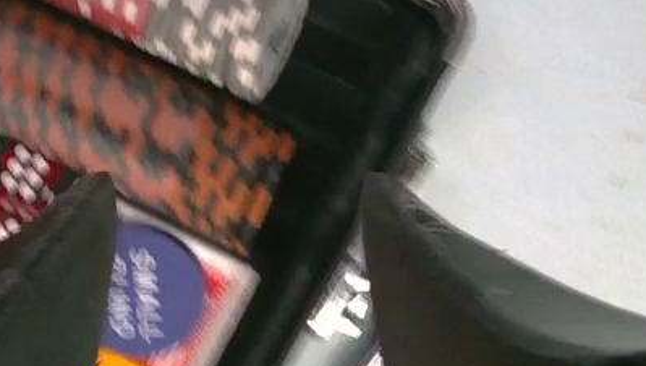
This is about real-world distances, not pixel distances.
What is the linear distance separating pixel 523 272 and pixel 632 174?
0.522 ft

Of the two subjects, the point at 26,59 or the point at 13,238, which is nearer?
the point at 13,238

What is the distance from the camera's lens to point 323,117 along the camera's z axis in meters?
0.207

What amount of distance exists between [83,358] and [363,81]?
11.6 centimetres

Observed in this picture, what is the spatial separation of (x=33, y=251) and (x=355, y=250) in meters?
0.126

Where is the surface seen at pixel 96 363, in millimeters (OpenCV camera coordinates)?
(-42, 33, 128)

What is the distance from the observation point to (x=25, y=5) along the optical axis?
196mm

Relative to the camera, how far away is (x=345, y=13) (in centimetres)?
20.0

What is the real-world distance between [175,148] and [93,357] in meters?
0.080

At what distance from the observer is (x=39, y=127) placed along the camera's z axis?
19.3 cm

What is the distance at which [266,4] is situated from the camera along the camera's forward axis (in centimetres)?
18.1

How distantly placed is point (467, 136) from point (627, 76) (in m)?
0.052

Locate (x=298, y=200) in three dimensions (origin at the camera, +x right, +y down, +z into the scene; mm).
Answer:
(-8, 5, 213)

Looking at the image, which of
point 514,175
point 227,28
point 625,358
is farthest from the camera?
point 514,175

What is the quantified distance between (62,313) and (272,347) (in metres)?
0.123

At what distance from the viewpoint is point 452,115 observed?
0.766 ft

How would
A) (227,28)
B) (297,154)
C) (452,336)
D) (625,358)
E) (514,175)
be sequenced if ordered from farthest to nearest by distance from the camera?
1. (514,175)
2. (297,154)
3. (227,28)
4. (452,336)
5. (625,358)

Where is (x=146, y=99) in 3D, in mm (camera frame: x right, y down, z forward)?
(-50, -24, 193)

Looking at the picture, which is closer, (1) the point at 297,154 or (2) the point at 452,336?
(2) the point at 452,336

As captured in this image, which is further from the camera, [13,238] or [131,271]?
[131,271]

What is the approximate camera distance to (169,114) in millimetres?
194

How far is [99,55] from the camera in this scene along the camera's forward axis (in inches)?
7.70

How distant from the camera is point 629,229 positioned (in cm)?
24.3
